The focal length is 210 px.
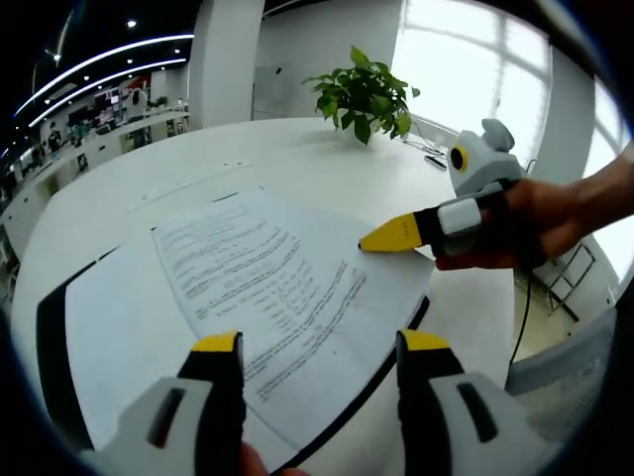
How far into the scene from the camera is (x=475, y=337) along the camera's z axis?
16.7 cm

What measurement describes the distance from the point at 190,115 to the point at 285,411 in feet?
10.45

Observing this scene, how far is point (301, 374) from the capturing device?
128mm

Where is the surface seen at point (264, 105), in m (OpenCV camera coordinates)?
(-0.905, -2.155, 2.825)

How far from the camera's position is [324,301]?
180 millimetres

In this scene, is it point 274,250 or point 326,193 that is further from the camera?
point 326,193

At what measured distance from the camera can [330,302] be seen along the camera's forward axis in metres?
0.18

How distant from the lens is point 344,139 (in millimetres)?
684

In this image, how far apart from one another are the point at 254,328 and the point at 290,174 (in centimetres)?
33.1

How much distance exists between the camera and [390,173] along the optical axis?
1.676ft

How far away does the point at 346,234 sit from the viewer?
258 mm

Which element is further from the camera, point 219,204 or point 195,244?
point 219,204

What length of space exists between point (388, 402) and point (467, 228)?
0.15m

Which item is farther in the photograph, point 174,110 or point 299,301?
point 174,110

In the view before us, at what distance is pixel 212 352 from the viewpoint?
76 millimetres

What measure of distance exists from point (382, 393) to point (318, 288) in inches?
4.45

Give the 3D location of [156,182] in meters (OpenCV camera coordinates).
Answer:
(-0.354, -0.119, 0.338)
